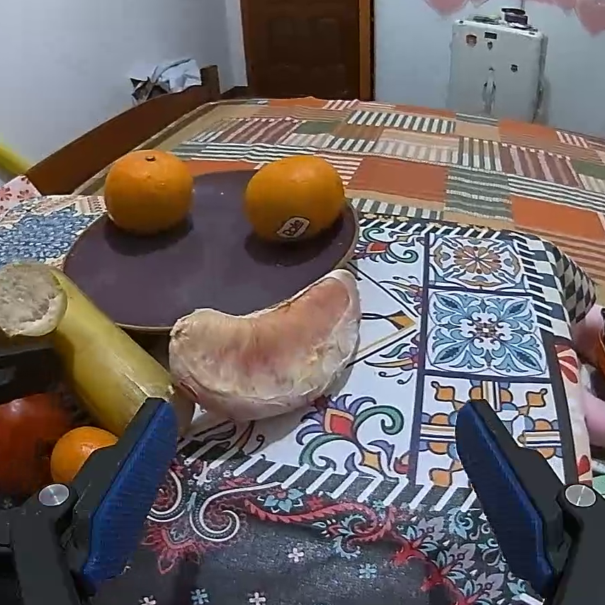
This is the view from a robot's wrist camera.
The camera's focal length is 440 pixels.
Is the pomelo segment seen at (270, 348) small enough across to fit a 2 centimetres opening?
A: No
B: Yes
A: No
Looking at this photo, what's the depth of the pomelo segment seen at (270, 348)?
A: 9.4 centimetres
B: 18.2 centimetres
B: 18.2 centimetres
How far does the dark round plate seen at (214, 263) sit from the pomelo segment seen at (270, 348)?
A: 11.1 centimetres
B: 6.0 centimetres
A: 11.1 centimetres
